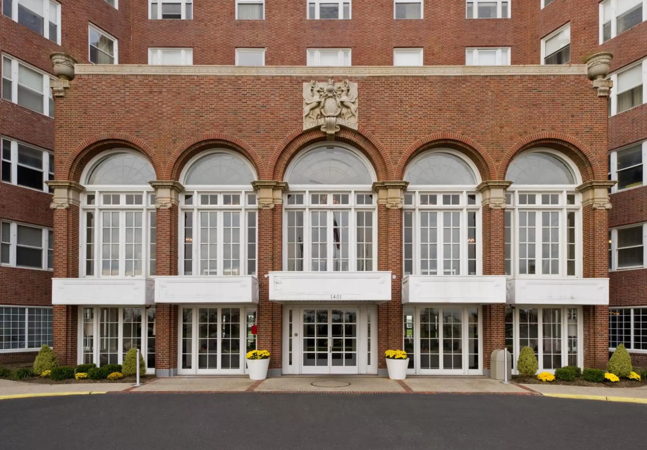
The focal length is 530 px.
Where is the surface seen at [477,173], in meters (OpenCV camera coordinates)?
(5.07, -1.69, 17.20)

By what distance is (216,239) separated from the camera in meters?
17.3

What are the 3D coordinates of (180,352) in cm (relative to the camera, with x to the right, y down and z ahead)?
(-458, 409, 1697)

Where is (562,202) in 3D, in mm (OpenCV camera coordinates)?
(7899, -738, 17297)

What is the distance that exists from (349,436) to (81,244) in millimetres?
12010

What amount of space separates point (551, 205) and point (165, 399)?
13.2 m

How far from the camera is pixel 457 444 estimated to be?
8.98 meters

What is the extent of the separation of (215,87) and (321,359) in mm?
9341

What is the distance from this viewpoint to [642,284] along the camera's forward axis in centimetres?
1984

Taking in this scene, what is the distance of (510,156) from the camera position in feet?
54.8

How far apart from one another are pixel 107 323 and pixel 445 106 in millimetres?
12986

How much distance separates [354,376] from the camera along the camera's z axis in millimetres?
16452

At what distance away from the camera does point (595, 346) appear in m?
16.4

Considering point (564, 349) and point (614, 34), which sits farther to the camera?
point (614, 34)

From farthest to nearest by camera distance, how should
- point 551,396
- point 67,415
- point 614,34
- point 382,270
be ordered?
1. point 614,34
2. point 382,270
3. point 551,396
4. point 67,415

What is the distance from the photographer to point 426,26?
24.7 m

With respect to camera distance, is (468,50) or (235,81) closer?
(235,81)

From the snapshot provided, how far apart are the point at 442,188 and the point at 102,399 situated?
11639 millimetres

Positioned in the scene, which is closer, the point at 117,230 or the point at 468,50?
the point at 117,230

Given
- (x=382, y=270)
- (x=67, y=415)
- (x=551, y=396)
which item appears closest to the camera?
(x=67, y=415)

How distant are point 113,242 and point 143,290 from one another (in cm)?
244

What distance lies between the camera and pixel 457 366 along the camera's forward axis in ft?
55.4

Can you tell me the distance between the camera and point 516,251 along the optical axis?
17.2 metres
